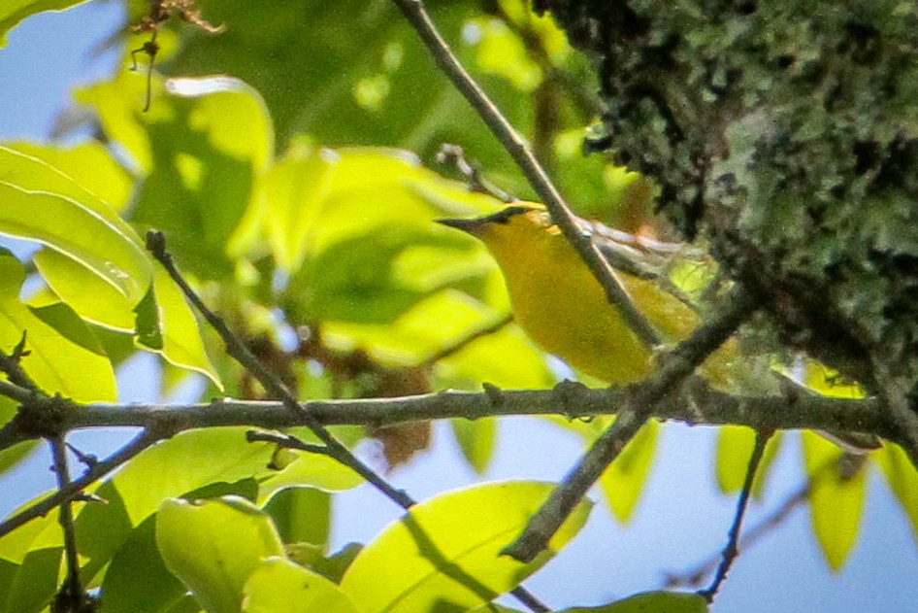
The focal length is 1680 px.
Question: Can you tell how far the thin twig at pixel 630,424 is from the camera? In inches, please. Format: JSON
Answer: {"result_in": 13.6}

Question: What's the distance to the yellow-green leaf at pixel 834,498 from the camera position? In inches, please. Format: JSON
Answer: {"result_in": 20.0}

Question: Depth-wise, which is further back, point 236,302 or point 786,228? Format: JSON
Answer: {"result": "point 236,302"}

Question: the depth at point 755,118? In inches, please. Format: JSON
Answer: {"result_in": 13.3}

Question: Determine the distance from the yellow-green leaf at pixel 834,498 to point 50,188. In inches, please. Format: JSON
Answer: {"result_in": 10.0}

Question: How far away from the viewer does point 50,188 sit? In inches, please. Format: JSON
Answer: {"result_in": 15.6}

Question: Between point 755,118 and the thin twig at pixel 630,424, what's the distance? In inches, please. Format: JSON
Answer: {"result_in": 2.6}

